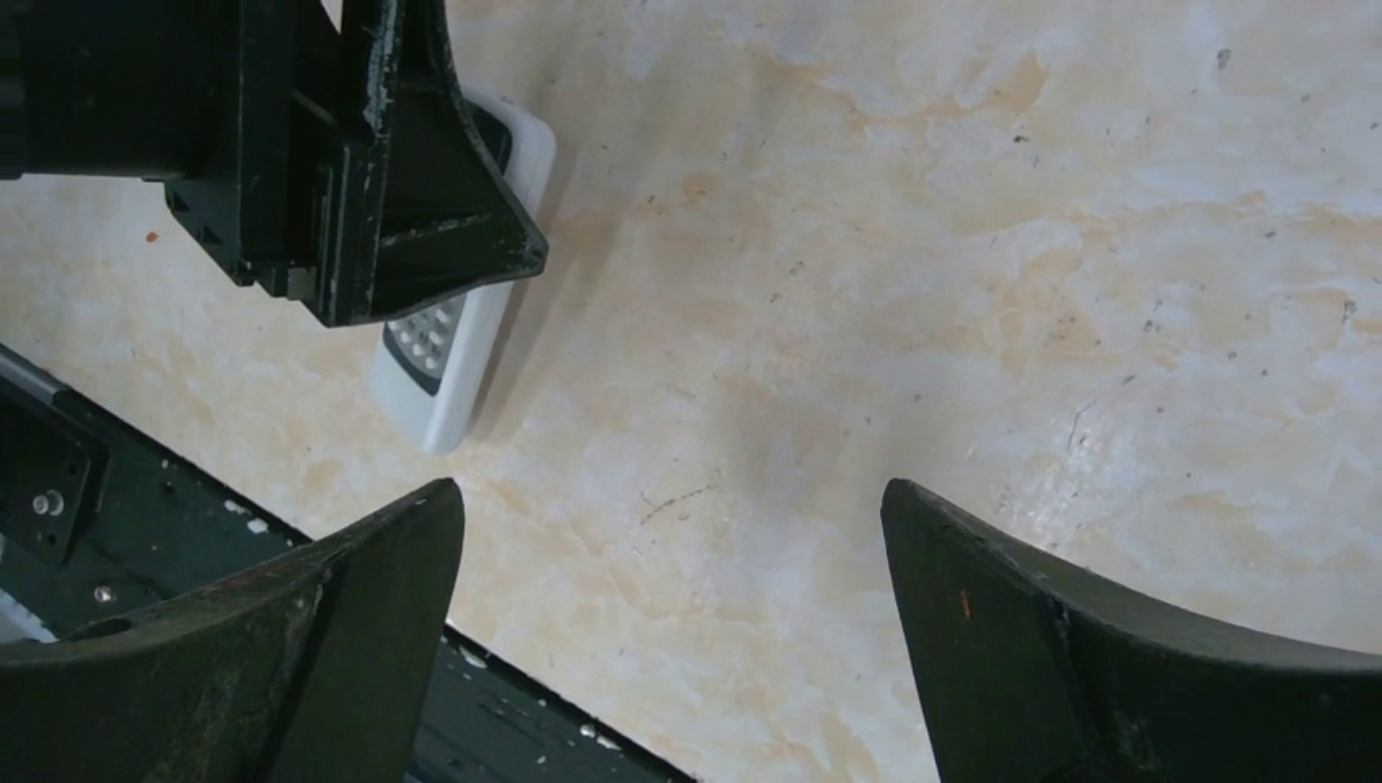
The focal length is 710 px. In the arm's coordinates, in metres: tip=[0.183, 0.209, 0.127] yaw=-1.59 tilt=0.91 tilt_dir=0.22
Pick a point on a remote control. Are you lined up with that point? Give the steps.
Remote control: pixel (439, 341)
Spot straight below the gripper: (770, 453)
Error right in the picture ≈ -0.115 m
Error up in the picture ≈ 0.040 m
Picture right, in the arm's axes = (cos(yaw), sin(yaw)) = (cos(-1.59), sin(-1.59)) = (-0.019, -1.000)
Picture up, in the arm's axes = (-sin(yaw), cos(yaw)) = (1.000, -0.019)
Move = error right × picture right + error up × picture up = -0.115 × (-0.019, -1.000) + 0.040 × (1.000, -0.019) = (0.042, 0.114) m
Target = tip + move = (0.183, 0.209) + (0.042, 0.114) = (0.225, 0.323) m
Distance to move = √(0.042² + 0.114²) = 0.121 m
Lined up (within 0.02 m)? 0.121 ≥ 0.02, so no
